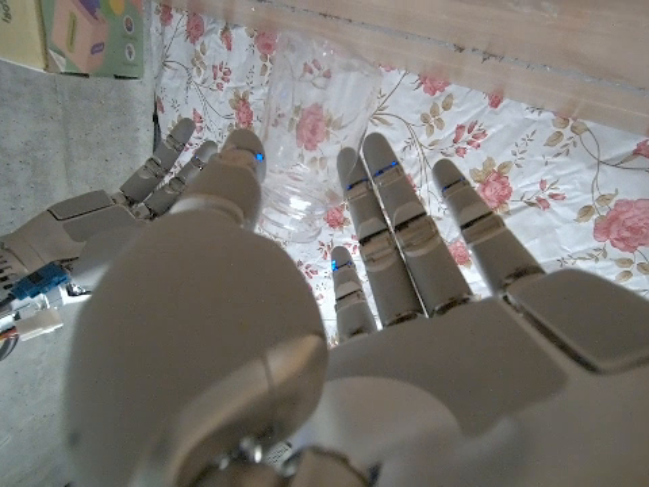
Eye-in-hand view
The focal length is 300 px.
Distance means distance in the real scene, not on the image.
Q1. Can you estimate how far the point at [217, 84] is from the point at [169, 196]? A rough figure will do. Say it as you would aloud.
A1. Fifty-five centimetres.

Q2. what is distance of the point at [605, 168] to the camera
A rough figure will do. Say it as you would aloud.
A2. Forty-three centimetres.

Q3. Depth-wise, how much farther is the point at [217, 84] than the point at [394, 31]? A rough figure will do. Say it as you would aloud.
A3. Forty-seven centimetres.

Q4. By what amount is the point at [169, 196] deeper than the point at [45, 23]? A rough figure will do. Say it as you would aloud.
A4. Thirteen centimetres.

